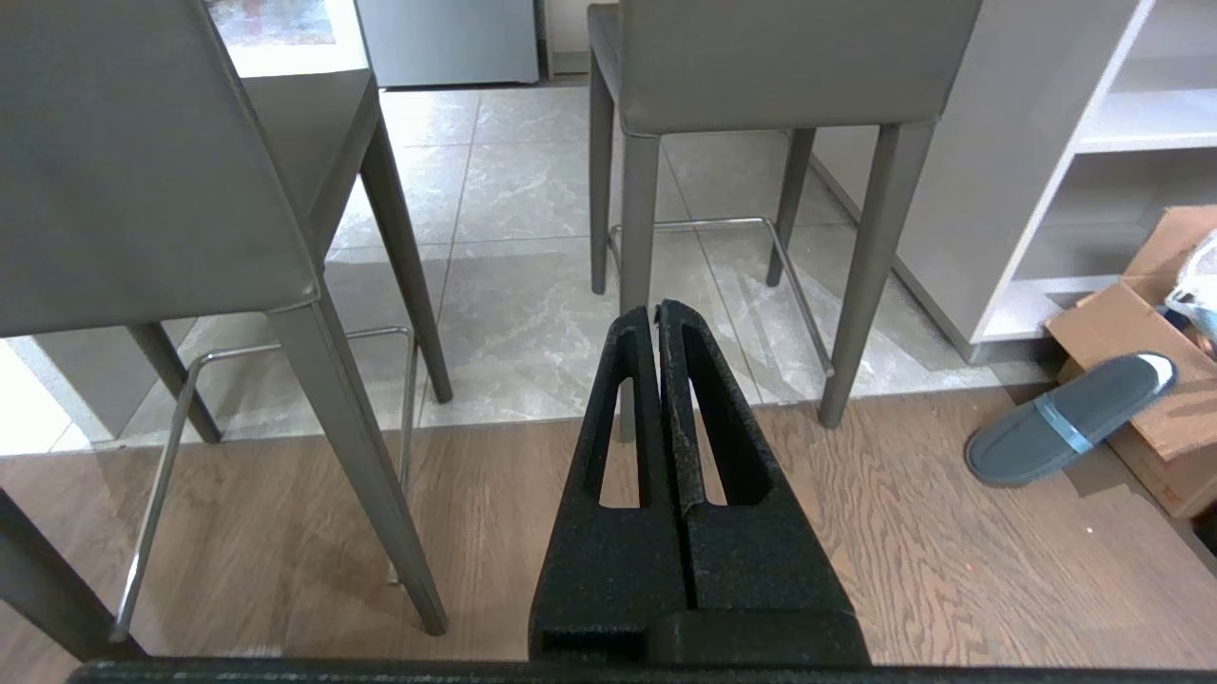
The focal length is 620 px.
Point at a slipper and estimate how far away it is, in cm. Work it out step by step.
Position in the image: (1053, 428)
Endpoints: (1056, 388), (1088, 449)
Span in the image = sqrt((1088 - 1056)^2 + (449 - 388)^2) = 69 px
True span ≈ 9.7 cm
Distance = focal length * true span / span in the image = 620 * 9.7 / 69 = 87.2 cm
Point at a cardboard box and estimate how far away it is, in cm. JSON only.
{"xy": [1113, 326], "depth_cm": 93.7}
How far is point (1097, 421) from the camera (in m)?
0.866
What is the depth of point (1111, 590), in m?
0.821
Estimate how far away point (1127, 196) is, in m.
1.278
